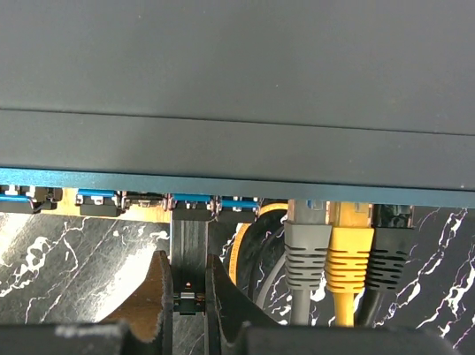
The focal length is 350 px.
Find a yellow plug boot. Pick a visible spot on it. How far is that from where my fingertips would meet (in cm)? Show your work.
Where the fingertips would meet: at (191, 260), depth ≈ 14.9 cm
Yellow plug boot: at (352, 234), depth ≈ 11.2 cm
Ahead = object depth - fingertip depth = 11.2 - 14.9 = -3.7 cm
Right of the fingertips ≈ 5.3 cm
Down from the fingertips ≈ -1.3 cm
Distance = sqrt(ahead^2 + right^2 + down^2) = sqrt((-3.7)^2 + 5.3^2 + (-1.3)^2) = 6.6 cm
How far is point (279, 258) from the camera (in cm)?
43.2
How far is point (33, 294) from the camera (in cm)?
41.8
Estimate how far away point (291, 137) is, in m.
0.097
